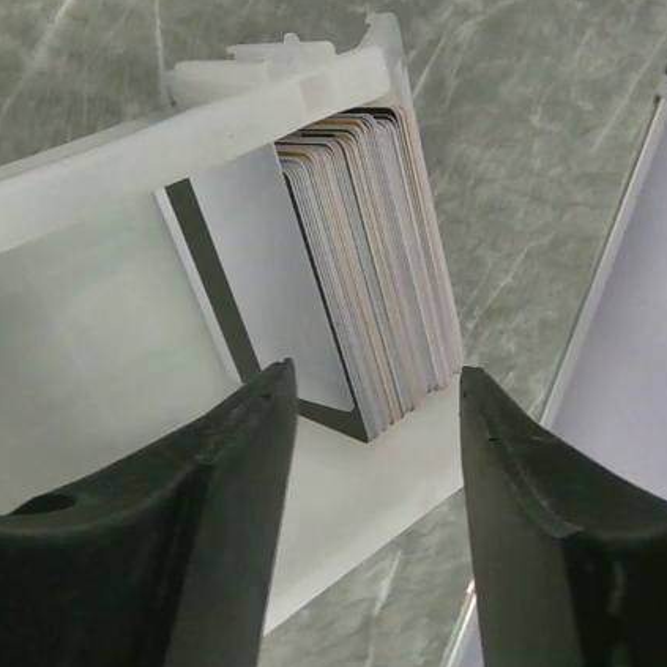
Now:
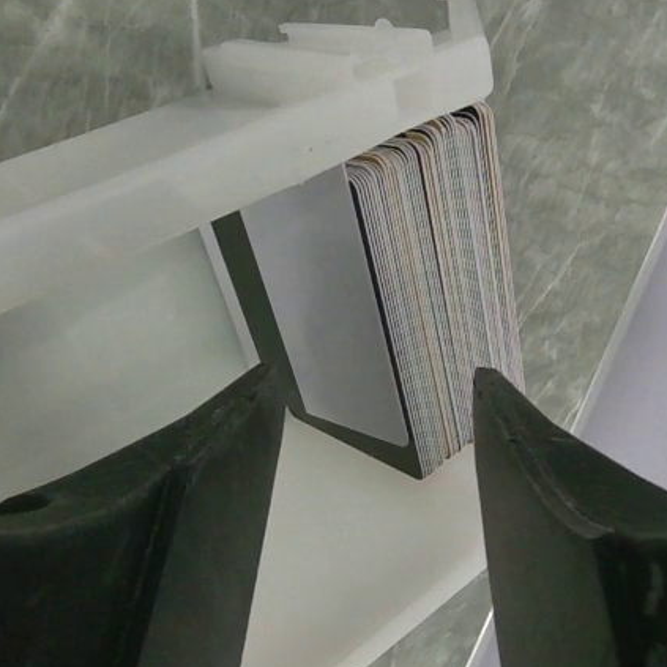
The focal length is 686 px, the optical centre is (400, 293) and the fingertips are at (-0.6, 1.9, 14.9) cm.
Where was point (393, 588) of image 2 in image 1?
[338, 534]
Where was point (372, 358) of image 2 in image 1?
[316, 332]
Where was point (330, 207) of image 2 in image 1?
[270, 198]
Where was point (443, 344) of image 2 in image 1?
[380, 322]
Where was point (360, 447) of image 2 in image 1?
[311, 416]
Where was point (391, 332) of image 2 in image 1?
[331, 311]
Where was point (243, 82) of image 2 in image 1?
[194, 95]
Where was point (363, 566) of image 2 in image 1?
[313, 517]
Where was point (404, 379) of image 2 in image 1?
[345, 350]
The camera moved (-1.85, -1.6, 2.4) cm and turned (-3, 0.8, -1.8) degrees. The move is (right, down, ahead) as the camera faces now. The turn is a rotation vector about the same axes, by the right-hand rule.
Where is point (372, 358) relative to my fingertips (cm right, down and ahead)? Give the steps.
Same point in image 1: (316, 332)
Lens distortion: small
Without the rotation = (316, 332) rotated by (3, -0.8, 1.8) degrees = (306, 293)
Shift in x = 306 - 372 = -66 px
Pixels from centre = 306 - 400 = -94 px
Depth = (focal length · move right - pixels from centre · move ahead) / shift = (686 · (-1.85) - (-94) · 2.4) / (-66) = (-1269.1 - (-225.6)) / (-66) = -1043.5 / (-66) = 15.8 cm
Right of the camera = (x - centre x) · depth / focal length = (372 - 400) · 15.8 / 686 = -0.6 cm
Down from the camera = (y - centre y) · depth / focal length = (358 - 293) · 15.8 / 686 = 1.5 cm
From the fingertips = (right, down, depth) - fingertips = (-0.6, 1.5, 15.8) - (-0.6, 1.9, 14.9) = (0.0, -0.4, 0.9) cm
Would the fingertips close on that exact spot? maybe
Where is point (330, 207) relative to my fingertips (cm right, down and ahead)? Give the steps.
Same point in image 1: (270, 198)
Lens distortion: small
Without the rotation = (270, 198) rotated by (3, -0.8, 1.8) degrees = (263, 157)
Shift in x = 263 - 330 = -67 px
Pixels from centre = 263 - 400 = -137 px
Depth = (focal length · move right - pixels from centre · move ahead) / shift = (686 · (-1.85) - (-137) · 2.4) / (-67) = (-1269.1 - (-328.8)) / (-67) = -940.3 / (-67) = 14.0 cm
Right of the camera = (x - centre x) · depth / focal length = (330 - 400) · 14.0 / 686 = -1.4 cm
Down from the camera = (y - centre y) · depth / focal length = (207 - 293) · 14.0 / 686 = -1.8 cm
From the fingertips = (right, down, depth) - fingertips = (-1.4, -1.8, 14.0) - (-0.6, 1.9, 14.9) = (-0.8, -3.7, -0.9) cm
Would the fingertips close on that exact spot? no
